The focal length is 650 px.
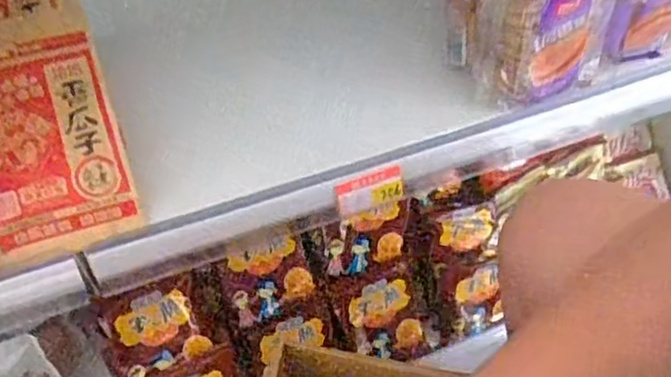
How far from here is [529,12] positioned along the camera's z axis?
634 millimetres

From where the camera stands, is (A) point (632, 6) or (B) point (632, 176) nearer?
(A) point (632, 6)

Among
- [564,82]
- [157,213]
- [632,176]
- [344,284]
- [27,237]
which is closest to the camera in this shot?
[27,237]

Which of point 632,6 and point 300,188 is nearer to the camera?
point 300,188

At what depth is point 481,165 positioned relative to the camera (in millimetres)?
722

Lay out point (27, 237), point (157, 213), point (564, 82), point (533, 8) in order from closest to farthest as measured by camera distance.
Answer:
point (27, 237), point (533, 8), point (564, 82), point (157, 213)

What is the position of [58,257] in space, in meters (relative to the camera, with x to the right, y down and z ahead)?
(-0.245, 0.061, 0.572)

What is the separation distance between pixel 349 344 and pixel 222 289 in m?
0.204

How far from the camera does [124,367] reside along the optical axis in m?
0.809

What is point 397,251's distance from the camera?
94.3 cm

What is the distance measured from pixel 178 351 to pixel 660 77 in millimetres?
681

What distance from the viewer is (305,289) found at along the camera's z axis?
35.74 inches

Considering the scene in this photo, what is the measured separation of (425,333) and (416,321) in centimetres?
2.6

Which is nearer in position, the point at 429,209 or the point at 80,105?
the point at 80,105

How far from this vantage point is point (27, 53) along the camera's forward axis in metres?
0.612

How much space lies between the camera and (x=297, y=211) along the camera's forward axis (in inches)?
25.56

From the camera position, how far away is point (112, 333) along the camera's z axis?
2.653 feet

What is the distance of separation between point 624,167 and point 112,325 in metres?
0.899

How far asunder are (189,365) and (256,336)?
0.097 metres

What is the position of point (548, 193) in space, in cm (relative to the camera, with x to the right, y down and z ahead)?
(21.1, 0.6, 65.5)

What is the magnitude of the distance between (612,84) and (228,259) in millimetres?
520

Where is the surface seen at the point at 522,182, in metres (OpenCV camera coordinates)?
(0.295, -0.008, 1.042)

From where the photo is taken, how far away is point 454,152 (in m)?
0.694
